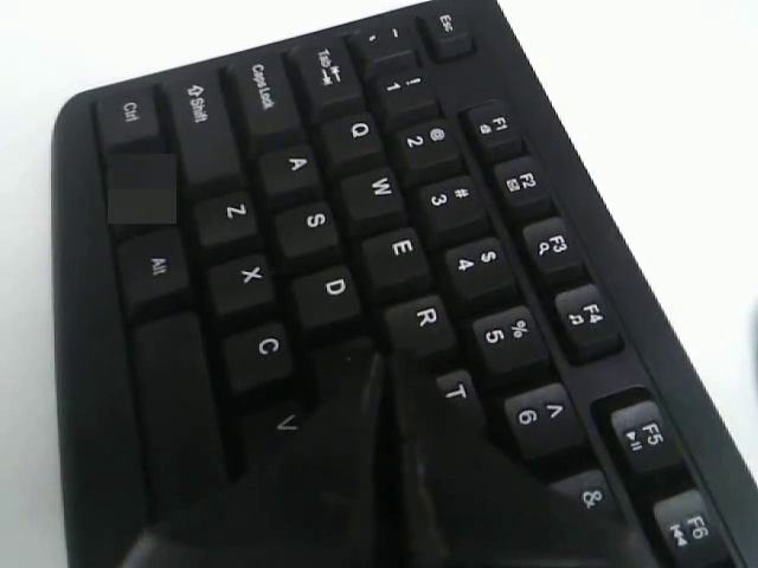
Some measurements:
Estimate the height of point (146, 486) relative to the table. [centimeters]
Around 1.5cm
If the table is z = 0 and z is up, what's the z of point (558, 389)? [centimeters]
Around 2.2cm
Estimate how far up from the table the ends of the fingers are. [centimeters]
Around 2.6cm
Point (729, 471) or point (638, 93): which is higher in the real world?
Point (729, 471)
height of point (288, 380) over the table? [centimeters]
Around 1.9cm
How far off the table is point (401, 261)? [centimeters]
Around 2.0cm
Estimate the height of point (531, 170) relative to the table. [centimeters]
Around 2.0cm
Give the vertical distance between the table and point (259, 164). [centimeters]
Around 1.8cm
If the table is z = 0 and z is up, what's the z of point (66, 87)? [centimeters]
Around 0.0cm
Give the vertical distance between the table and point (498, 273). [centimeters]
Around 2.0cm
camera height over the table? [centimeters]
Around 15.0cm
